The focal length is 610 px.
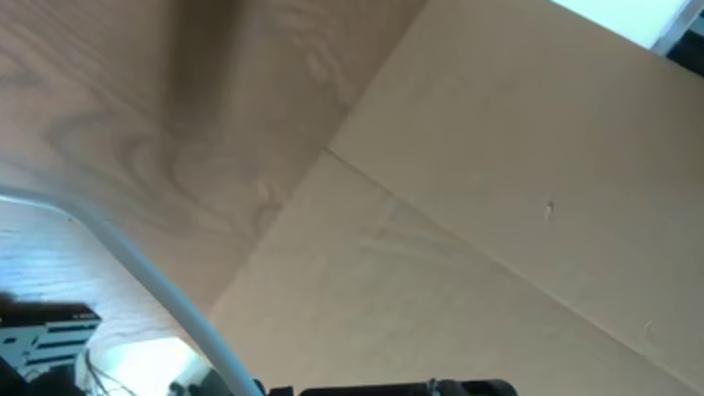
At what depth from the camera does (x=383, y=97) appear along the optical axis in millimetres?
1020

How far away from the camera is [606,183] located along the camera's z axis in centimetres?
92.4

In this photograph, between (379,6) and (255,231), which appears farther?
(255,231)

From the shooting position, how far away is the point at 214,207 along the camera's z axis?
0.807 m

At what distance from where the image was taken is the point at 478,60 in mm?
997

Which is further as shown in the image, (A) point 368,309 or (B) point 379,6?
(A) point 368,309

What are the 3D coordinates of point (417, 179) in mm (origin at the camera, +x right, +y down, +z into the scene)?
(107, -30, 987)

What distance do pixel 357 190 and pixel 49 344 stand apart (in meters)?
0.532

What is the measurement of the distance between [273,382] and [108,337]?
12.20 inches

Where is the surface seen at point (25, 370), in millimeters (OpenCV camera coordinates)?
(-324, 171, 593)

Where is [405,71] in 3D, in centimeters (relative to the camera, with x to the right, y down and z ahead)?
(9.1, -21.3, 101.9)

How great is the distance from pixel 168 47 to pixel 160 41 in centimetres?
1.3

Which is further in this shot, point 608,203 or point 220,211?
point 608,203

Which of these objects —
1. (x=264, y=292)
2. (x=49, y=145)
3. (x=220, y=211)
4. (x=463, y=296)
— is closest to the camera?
(x=49, y=145)

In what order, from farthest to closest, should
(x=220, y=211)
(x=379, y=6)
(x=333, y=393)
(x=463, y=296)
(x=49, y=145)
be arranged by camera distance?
1. (x=463, y=296)
2. (x=379, y=6)
3. (x=220, y=211)
4. (x=49, y=145)
5. (x=333, y=393)

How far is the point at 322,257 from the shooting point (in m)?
1.001

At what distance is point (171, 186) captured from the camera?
0.683m

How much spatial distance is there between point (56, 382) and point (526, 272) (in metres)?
0.682

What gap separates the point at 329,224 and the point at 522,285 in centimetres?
32.3

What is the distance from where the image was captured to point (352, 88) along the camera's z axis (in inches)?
38.78

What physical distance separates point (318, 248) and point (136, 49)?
557mm

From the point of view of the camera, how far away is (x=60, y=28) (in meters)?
0.425

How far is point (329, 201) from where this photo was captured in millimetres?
1012
